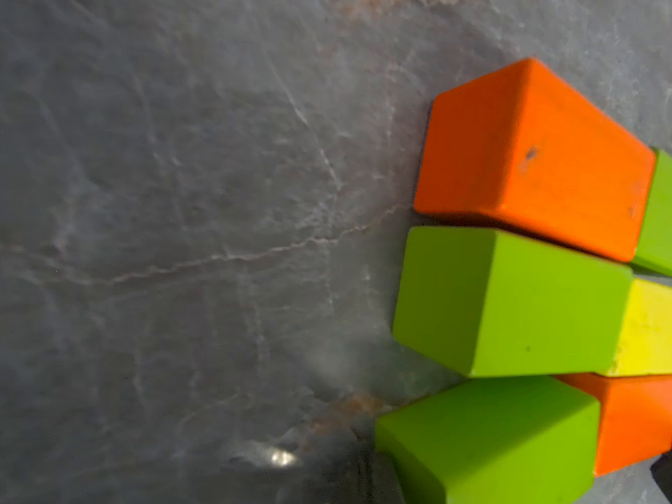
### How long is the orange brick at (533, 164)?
6.3cm

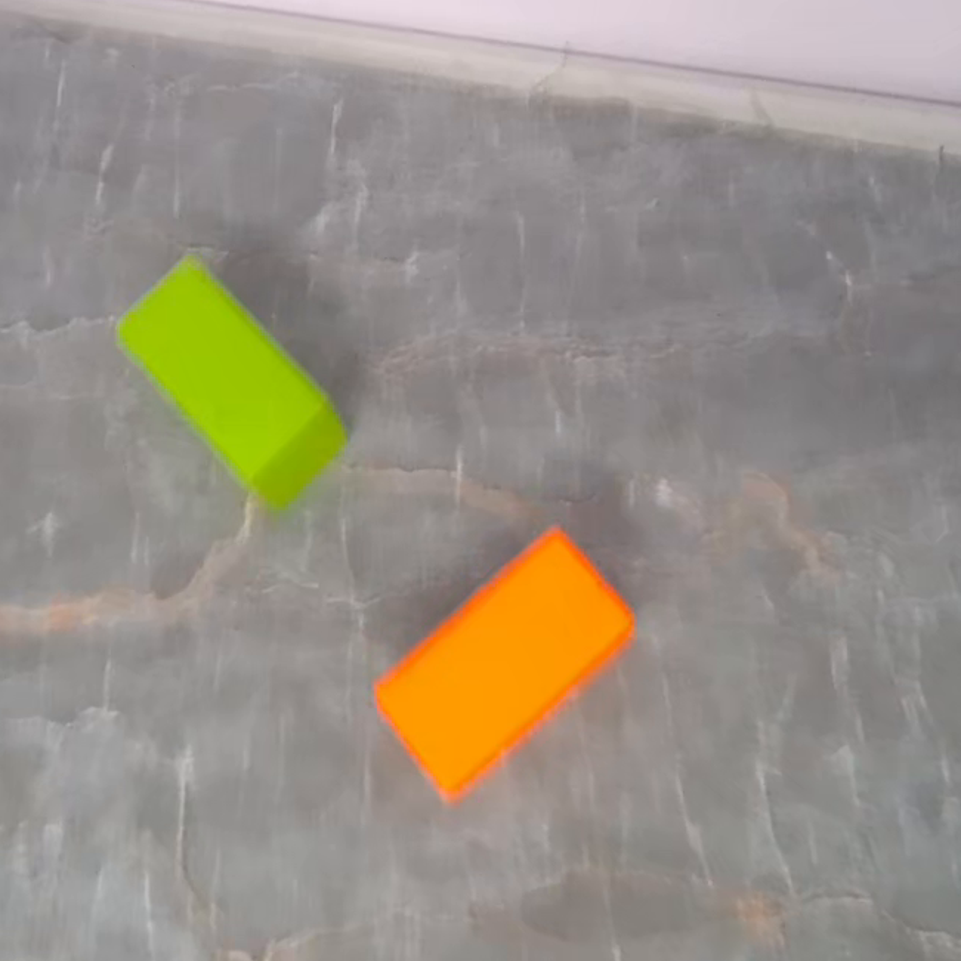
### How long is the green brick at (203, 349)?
6.6cm

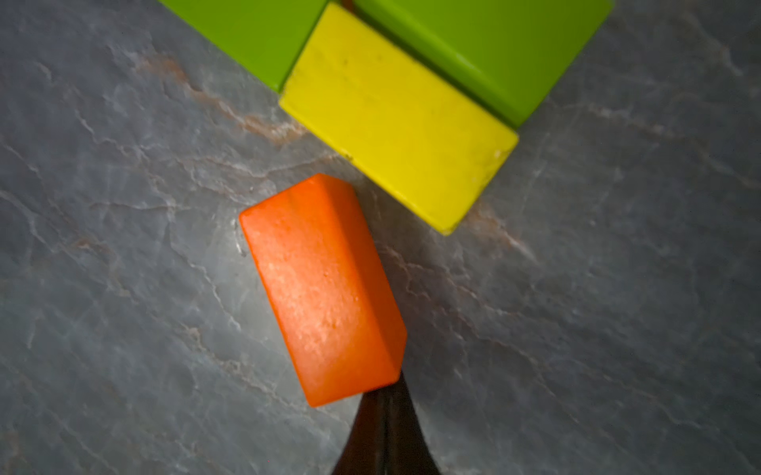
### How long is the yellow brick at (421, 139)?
5.9cm

